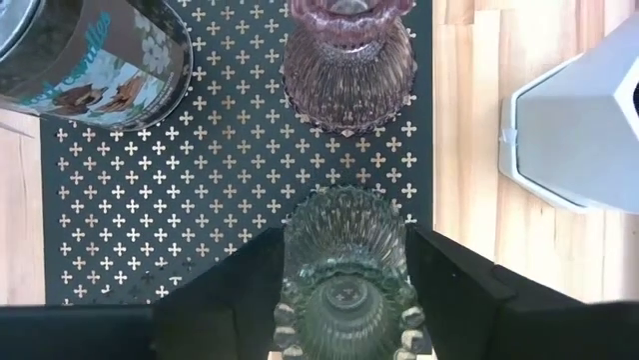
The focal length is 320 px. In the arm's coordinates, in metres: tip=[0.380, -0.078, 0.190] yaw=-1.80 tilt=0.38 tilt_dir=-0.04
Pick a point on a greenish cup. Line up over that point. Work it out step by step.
Greenish cup: at (344, 262)
Going straight down, the gripper lands at: (347, 237)
Gap right in the picture ~ -0.001 m
Gap up in the picture ~ -0.003 m
Picture right, in the arm's axes = (cos(yaw), sin(yaw)) = (cos(-1.80), sin(-1.80)) = (-0.227, -0.974)
Picture up, in the arm's axes = (-sin(yaw), cos(yaw)) = (0.974, -0.227)
Move = gap right * picture right + gap up * picture up = -0.001 * (-0.227, -0.974) + (-0.003) * (0.974, -0.227) = (-0.003, 0.002) m
New position = tip + move = (0.380, -0.078) + (-0.003, 0.002) = (0.377, -0.076) m
Distance to move = sqrt((-0.003)**2 + 0.002**2) = 0.004 m
Already lined up (within 0.02 m)? 0.004 < 0.02, so yes
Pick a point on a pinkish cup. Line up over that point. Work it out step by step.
Pinkish cup: at (348, 62)
Going straight down, the gripper lands at: (347, 237)
Gap right in the picture ~ 0.000 m
Gap up in the picture ~ 0.063 m
Picture right, in the arm's axes = (cos(yaw), sin(yaw)) = (cos(-1.80), sin(-1.80)) = (-0.227, -0.974)
Picture up, in the arm's axes = (-sin(yaw), cos(yaw)) = (0.974, -0.227)
Move = gap right * picture right + gap up * picture up = 0.000 * (-0.227, -0.974) + 0.063 * (0.974, -0.227) = (0.061, -0.014) m
New position = tip + move = (0.380, -0.078) + (0.061, -0.014) = (0.441, -0.092) m
Distance to move = sqrt(0.061**2 + (-0.014)**2) = 0.063 m
Already lined up (within 0.02 m)? 0.063 >= 0.02, so no
